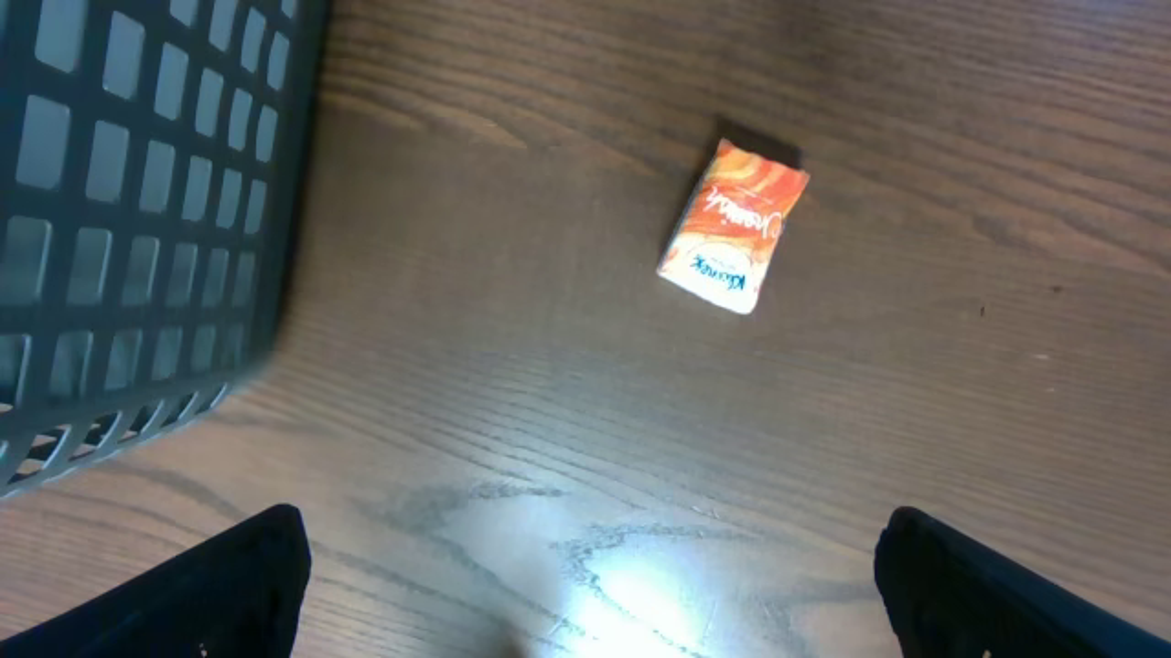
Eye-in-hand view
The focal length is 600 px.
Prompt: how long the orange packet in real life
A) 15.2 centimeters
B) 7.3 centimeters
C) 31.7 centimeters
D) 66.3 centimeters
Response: B)

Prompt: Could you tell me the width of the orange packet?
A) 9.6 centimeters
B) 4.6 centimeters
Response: B)

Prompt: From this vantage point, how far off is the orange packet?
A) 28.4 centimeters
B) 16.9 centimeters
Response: A)

